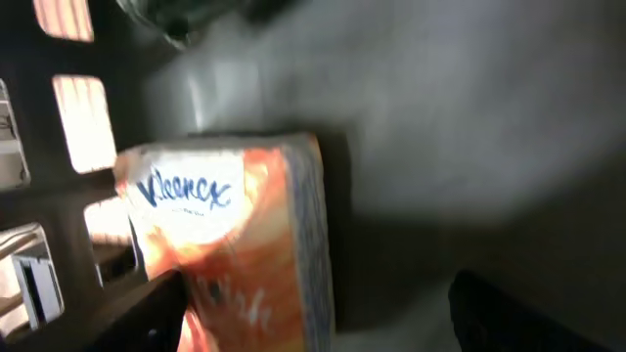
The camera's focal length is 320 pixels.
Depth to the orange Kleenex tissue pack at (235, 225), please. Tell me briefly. Estimated at 78 mm.
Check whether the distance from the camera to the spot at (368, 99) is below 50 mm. No.
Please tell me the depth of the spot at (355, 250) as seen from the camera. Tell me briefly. 100 mm, roughly.
